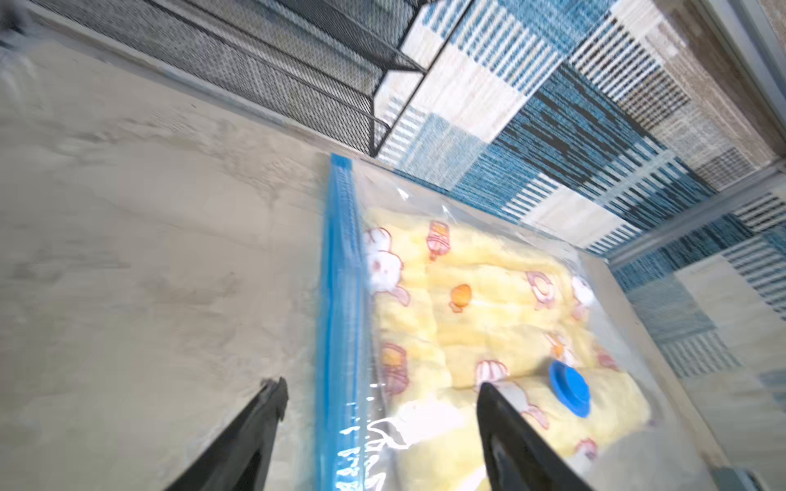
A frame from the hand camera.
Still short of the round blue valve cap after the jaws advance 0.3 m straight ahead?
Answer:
nope
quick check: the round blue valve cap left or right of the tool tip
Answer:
right
